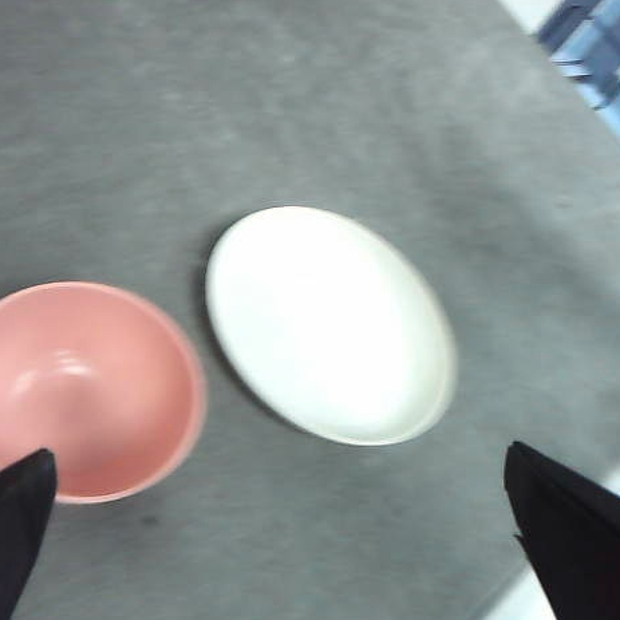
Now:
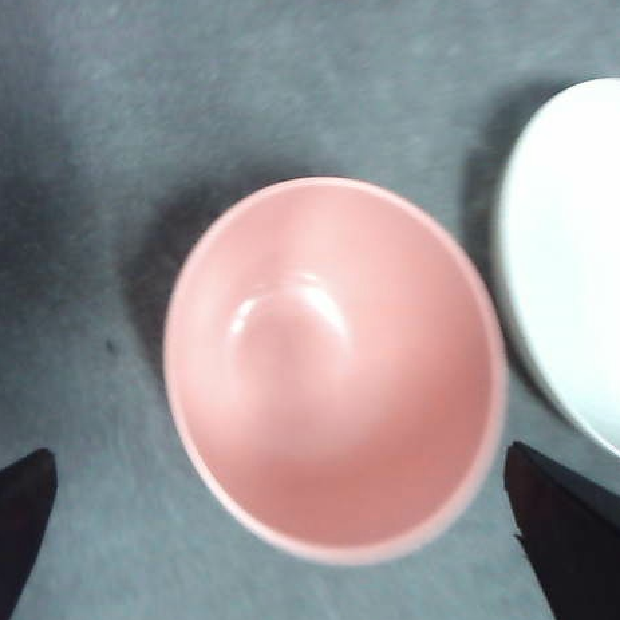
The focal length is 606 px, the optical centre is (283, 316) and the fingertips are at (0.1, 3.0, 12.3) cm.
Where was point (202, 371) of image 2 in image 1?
out of view
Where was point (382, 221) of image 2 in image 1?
[107, 307]
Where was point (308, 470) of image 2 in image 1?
[82, 475]
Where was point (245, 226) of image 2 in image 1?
[6, 319]
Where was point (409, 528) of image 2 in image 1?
[146, 480]
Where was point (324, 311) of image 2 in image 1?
[83, 374]
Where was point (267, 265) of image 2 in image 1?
[33, 348]
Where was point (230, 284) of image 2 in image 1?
[6, 362]
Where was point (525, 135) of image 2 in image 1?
[220, 246]
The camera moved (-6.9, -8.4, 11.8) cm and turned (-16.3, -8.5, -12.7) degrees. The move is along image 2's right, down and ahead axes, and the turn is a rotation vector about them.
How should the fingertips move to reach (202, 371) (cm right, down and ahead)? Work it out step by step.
In image 1: out of view, so can't triangulate
Depth ≈ 21.5 cm
Right of the camera = (x - centre x) · depth / focal length = (202 - 283) · 21.5 / 606 = -2.9 cm
Down from the camera = (y - centre y) · depth / focal length = (371 - 316) · 21.5 / 606 = 2.0 cm
Offset = (right, down, depth) - fingertips = (-2.9, 2.0, 21.5) - (0.1, 3.0, 12.3) = (-3.0, -1.0, 9.2) cm
Between the fingers? no
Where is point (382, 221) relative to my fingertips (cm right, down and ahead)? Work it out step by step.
In image 1: (107, 307)
Lens distortion: small
Without the rotation = (107, 307) rotated by (16.3, 8.5, 12.7) degrees = (220, 103)
Shift in x = 220 - 382 = -162 px
Pixels from centre = 220 - 283 = -63 px
Depth = (focal length · move right - pixels from centre · move ahead) / shift = (606 · (-6.9) - (-63) · 11.8) / (-162) = (-4181.4 - (-743.4)) / (-162) = -3438 / (-162) = 21.2 cm
Right of the camera = (x - centre x) · depth / focal length = (382 - 283) · 21.2 / 606 = 3.5 cm
Down from the camera = (y - centre y) · depth / focal length = (221 - 316) · 21.2 / 606 = -3.3 cm
Offset = (right, down, depth) - fingertips = (3.5, -3.3, 21.2) - (0.1, 3.0, 12.3) = (3.4, -6.3, 8.9) cm
Between the fingers? no
